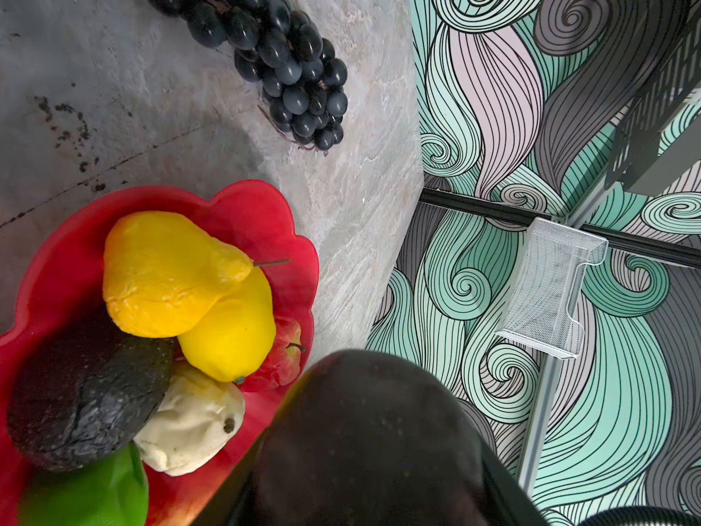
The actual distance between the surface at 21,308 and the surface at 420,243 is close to 31 inches.
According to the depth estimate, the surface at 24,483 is 6 inches from the camera.
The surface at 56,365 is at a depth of 6 inches.
